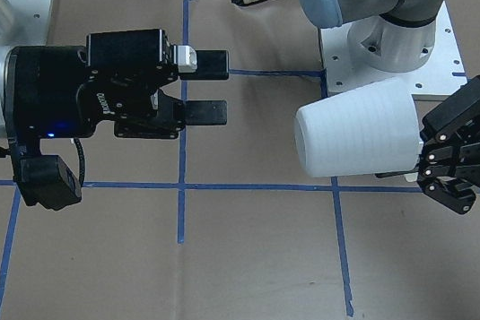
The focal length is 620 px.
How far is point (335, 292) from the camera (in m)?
0.89
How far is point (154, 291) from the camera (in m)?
0.88
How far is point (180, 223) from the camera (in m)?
0.94
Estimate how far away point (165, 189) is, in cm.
96.7
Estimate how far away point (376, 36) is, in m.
1.07
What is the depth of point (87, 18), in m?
1.15
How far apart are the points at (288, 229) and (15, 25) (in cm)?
60.3
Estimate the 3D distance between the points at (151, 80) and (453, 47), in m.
0.84
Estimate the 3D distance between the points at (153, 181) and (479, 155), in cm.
54.7
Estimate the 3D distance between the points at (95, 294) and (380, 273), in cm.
40.9
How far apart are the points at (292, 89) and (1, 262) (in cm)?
55.8
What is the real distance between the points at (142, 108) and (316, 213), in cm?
47.6
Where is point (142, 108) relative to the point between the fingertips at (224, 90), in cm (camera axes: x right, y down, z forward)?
-7.0, 1.5, 0.6
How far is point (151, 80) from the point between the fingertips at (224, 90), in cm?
7.4
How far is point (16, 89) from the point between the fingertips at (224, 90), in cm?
16.6
